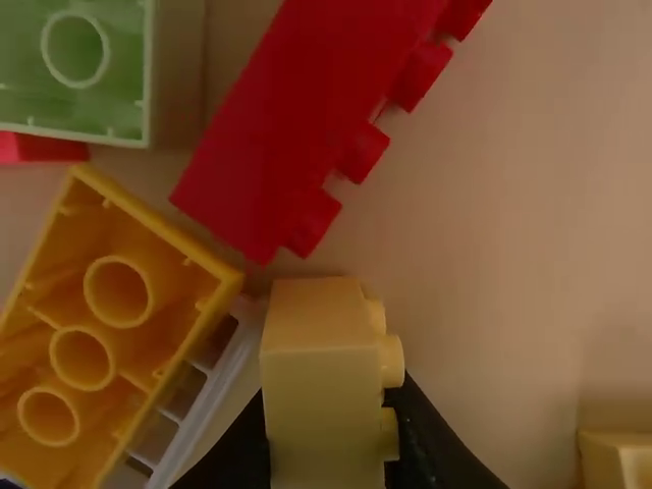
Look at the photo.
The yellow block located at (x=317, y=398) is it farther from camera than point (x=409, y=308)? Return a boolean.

False

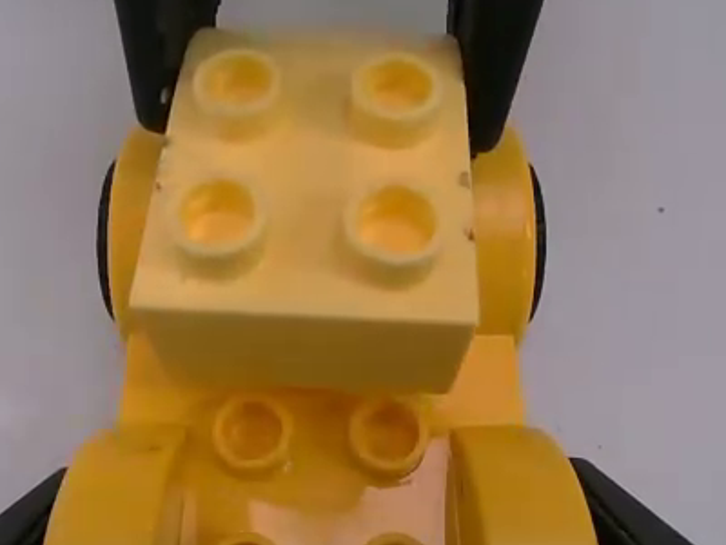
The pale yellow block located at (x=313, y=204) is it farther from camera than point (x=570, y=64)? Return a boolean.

False

